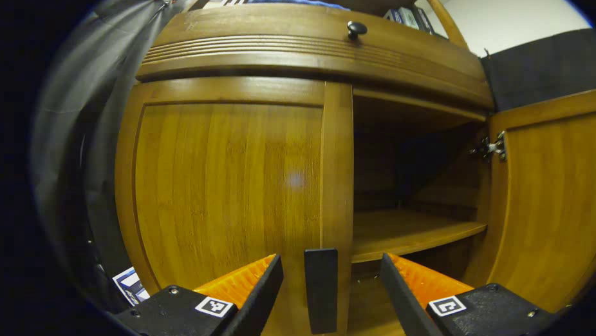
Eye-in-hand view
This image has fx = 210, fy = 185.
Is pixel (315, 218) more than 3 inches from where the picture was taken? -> yes
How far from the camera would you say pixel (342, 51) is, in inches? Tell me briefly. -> 7.6 inches or so.
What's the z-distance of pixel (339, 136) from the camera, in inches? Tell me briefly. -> 7.6 inches.
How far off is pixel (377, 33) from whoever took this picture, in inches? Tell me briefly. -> Looks like 7.9 inches.
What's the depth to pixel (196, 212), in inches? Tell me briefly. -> 7.1 inches or so.
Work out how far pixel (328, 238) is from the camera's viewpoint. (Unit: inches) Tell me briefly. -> Roughly 7.4 inches from the viewpoint.
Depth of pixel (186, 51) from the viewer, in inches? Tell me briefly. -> Roughly 7.1 inches.
